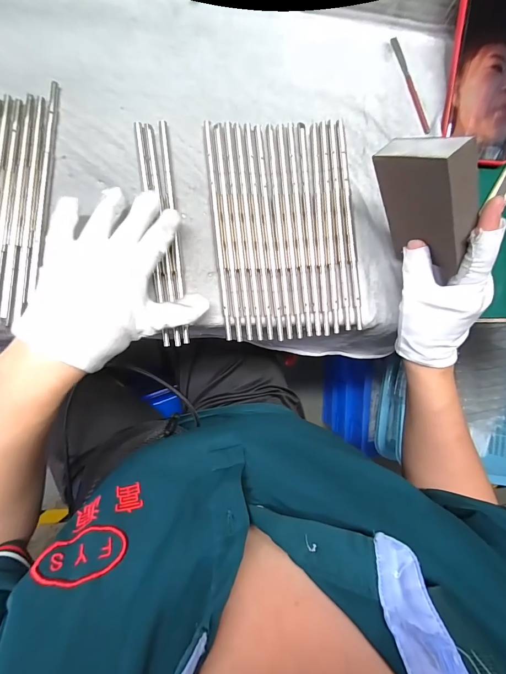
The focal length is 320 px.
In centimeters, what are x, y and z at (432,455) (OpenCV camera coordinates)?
(18.2, 12.0, 32.6)

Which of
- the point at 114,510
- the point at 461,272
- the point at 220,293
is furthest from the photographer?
the point at 220,293

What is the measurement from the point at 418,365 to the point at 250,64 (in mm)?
344

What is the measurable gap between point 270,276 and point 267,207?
69 millimetres

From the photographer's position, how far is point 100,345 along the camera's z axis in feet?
0.79

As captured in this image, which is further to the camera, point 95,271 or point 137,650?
point 95,271

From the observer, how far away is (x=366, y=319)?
331 mm

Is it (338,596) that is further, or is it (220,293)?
(220,293)

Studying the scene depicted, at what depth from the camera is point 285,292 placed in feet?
1.04

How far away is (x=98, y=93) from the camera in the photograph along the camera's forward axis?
1.000 ft

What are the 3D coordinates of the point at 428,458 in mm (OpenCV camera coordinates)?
(180, 125, 329)

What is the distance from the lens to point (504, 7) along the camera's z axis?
300mm

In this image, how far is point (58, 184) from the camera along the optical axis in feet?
0.98

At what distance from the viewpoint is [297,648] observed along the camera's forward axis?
5.91 inches

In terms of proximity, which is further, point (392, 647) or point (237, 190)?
point (237, 190)

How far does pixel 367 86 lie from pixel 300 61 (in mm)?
74

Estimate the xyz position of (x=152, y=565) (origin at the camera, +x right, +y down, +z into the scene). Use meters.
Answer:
(-0.059, 0.135, 0.189)

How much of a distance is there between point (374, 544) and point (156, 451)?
0.16 metres

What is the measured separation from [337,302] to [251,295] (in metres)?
0.09

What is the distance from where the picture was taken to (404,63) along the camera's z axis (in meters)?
0.34

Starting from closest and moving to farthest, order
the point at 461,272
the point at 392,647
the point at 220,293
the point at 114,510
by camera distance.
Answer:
1. the point at 392,647
2. the point at 114,510
3. the point at 461,272
4. the point at 220,293

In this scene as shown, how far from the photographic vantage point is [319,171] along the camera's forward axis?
1.061 feet

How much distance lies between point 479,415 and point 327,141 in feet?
2.02
